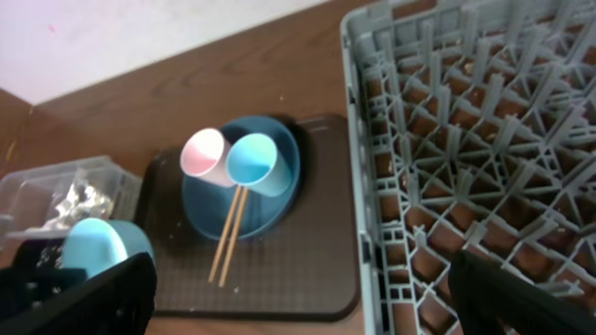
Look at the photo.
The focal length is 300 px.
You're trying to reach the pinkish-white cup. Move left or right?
The pinkish-white cup? left.
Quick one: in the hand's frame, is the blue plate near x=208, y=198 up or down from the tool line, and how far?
It's 18.7cm down in the gripper's frame.
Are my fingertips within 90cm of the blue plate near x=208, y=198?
Yes
